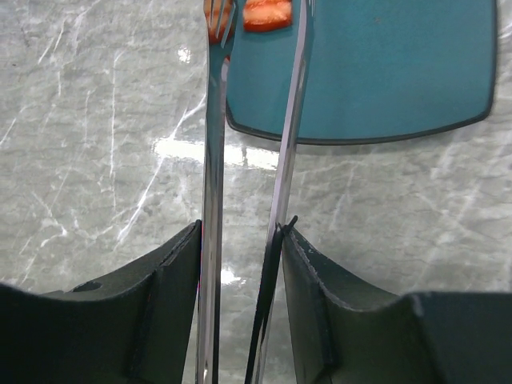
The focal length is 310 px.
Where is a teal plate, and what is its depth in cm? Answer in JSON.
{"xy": [402, 68], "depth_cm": 20.9}
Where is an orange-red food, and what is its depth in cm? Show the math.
Pixel: (264, 15)
Edge pixels: (243, 16), (292, 16)
Size in pixels = 292 - 243 = 49 px
True size ≈ 3.4 cm
Depth = focal length × true size / size in pixels = 310 × 3.4 / 49 = 21.5 cm
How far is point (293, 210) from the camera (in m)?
0.225
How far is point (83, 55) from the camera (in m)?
0.249
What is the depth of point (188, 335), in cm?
11.9
